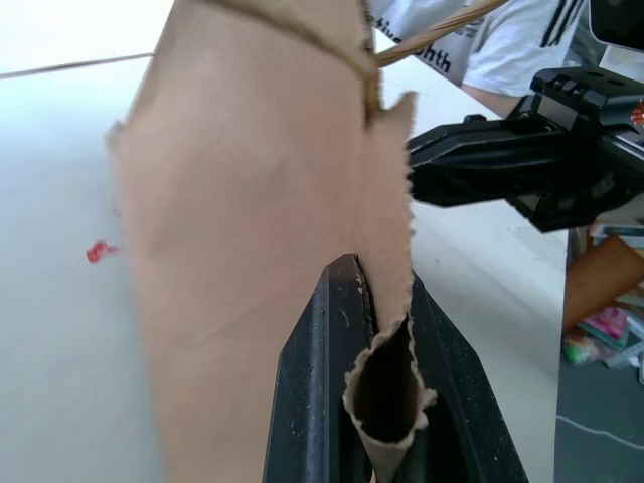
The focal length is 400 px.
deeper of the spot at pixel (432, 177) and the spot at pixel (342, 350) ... the spot at pixel (432, 177)
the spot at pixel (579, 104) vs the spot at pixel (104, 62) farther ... the spot at pixel (104, 62)
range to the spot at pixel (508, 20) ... 61 cm
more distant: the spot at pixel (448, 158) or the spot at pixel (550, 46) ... the spot at pixel (550, 46)
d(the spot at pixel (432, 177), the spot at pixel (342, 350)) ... 10 cm
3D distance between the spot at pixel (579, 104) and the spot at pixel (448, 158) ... 6 cm
